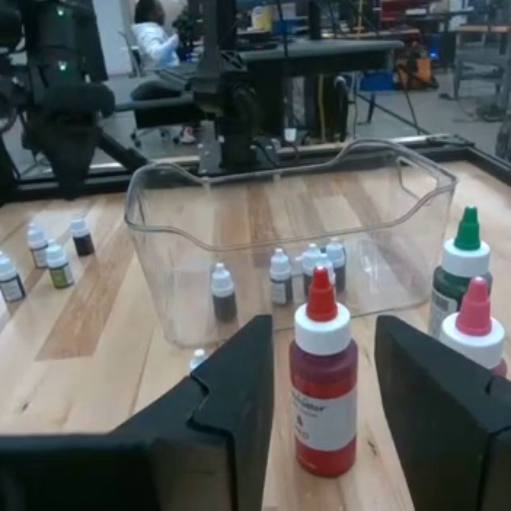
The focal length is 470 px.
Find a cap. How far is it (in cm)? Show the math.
Position in the image: (473, 321)
Edge pixels: (473, 278), (473, 335)
Apparent size = 335 − 278 = 57 px
Physical size ≈ 2.7 cm
Depth = focal length × physical size ÷ apparent size = 470 × 2.7 ÷ 57 = 22.3 cm
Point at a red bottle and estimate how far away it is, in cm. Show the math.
Position in the image: (325, 351)
Edge pixels: (291, 371), (355, 371)
Apparent size = 355 − 291 = 64 px
Physical size ≈ 3.1 cm
Depth = focal length × physical size ÷ apparent size = 470 × 3.1 ÷ 64 = 22.8 cm
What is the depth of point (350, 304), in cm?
37.5
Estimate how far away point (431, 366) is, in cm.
7.8
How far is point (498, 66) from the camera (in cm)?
349.7
